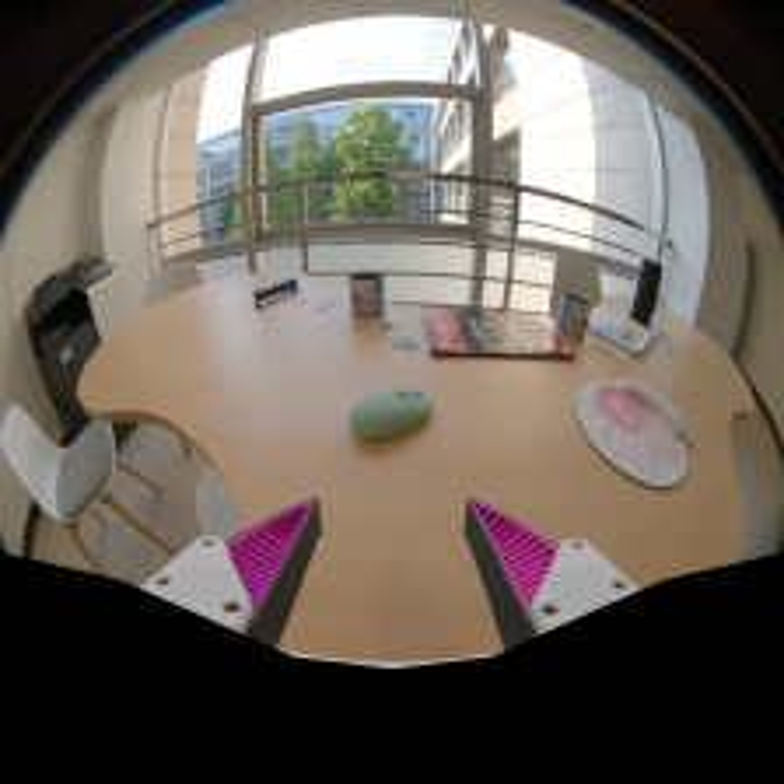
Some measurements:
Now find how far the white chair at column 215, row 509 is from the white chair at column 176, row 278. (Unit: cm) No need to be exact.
Just about 112 cm.
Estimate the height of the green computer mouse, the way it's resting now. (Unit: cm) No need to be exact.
Its top is 3 cm up.
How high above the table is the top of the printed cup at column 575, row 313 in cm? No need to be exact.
Its top is 8 cm up.
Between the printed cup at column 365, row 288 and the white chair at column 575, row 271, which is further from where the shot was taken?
The white chair is further.
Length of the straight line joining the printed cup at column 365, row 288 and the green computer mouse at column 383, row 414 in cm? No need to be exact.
Around 33 cm.
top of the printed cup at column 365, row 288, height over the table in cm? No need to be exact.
Its top is 8 cm up.
